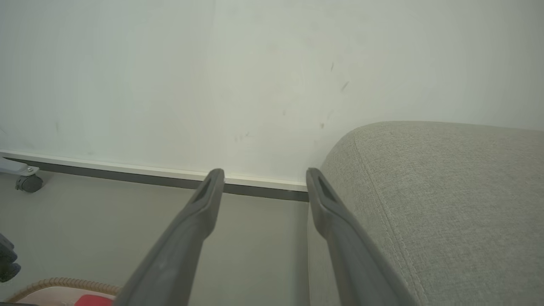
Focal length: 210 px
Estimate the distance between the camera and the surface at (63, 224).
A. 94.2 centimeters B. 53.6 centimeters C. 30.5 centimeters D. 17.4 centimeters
B
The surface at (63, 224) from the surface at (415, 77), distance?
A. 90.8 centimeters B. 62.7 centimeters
A
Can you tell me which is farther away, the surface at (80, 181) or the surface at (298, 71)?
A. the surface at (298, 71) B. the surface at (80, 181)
B
